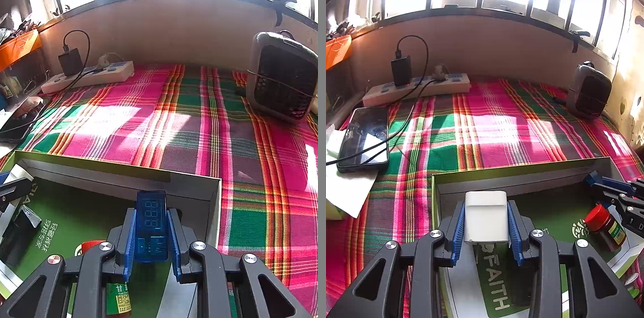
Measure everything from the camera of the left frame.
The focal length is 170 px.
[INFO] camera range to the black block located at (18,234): 10.6 cm
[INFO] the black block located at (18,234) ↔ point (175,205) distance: 15.2 cm
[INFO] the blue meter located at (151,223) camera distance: 11.2 cm
